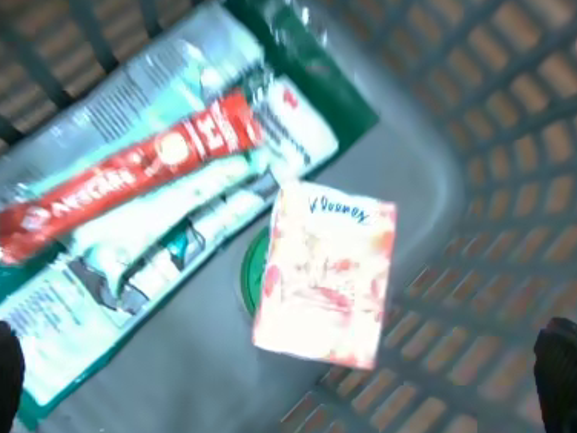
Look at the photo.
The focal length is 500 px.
### lateral/vertical alignment correction for the basket at pixel (559, 14)
No need to be exact.
Shift 12 centimetres right and 4 centimetres up.

### Is the tool tip left of the pink-and-white packet at pixel (333, 226)? (Y/N)
Y

### The basket at pixel (559, 14): how far in front of the fingers, along the direction the hand points? No need to be exact.
Looks like 16 centimetres.

### How far in front of the tool tip does the pink-and-white packet at pixel (333, 226) sit along the gripper's pointing direction, ignoring sideways offset? No need to be exact.
The pink-and-white packet at pixel (333, 226): 12 centimetres.

